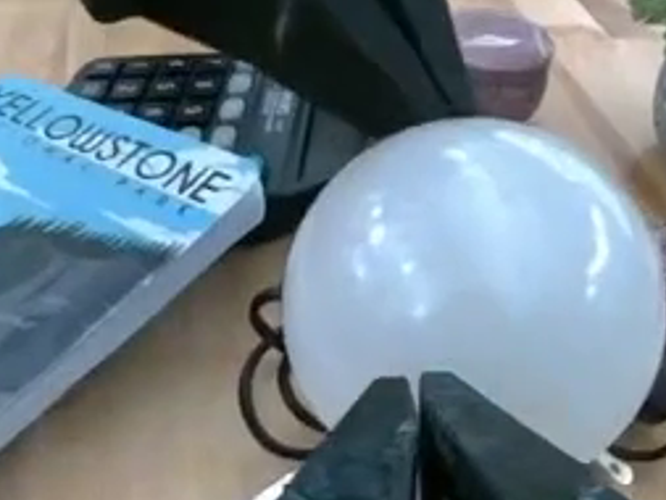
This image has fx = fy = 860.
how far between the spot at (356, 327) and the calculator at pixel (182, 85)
26.5 cm

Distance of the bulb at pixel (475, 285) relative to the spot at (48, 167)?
22.7 cm

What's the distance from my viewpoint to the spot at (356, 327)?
12.9 cm

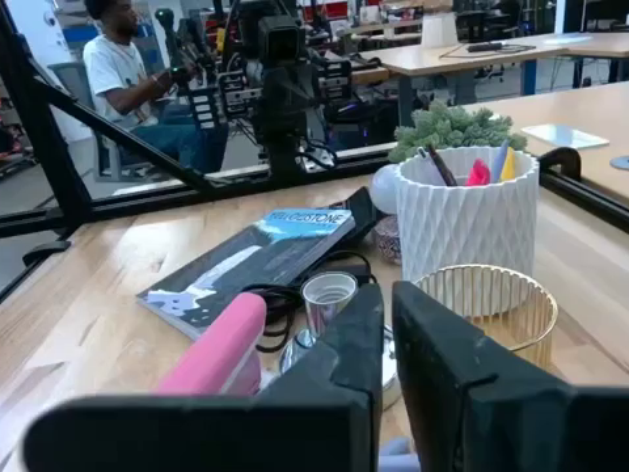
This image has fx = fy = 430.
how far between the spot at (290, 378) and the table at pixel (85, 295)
51.8 cm

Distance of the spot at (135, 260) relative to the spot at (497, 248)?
45.5 cm

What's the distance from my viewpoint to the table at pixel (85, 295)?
50.8 cm

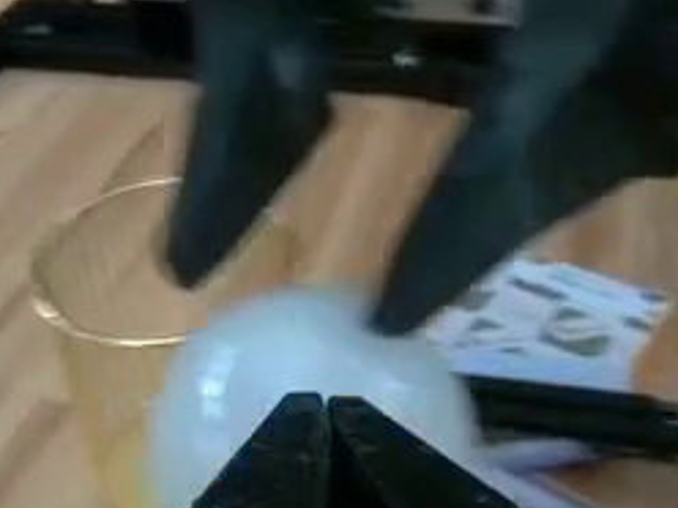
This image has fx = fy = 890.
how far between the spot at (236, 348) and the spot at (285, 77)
5.8 cm

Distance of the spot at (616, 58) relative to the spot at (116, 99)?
44.4 cm

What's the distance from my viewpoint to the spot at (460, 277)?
14.6 cm

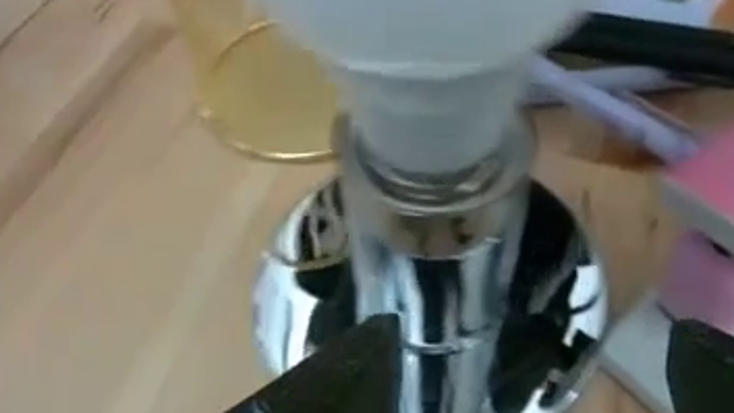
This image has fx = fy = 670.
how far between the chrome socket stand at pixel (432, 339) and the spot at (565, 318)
4.0 cm

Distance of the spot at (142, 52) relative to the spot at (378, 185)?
18.0 cm

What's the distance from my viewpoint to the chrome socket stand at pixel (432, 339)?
15.6 cm

